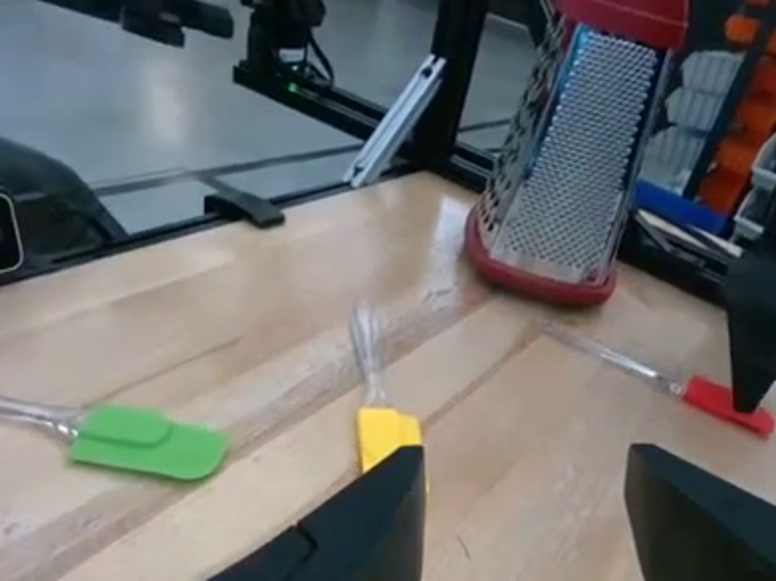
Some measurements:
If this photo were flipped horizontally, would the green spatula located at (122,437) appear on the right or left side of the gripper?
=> right
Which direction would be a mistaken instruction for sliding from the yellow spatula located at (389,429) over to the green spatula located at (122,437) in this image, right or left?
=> right
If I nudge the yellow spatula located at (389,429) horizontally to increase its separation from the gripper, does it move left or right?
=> left
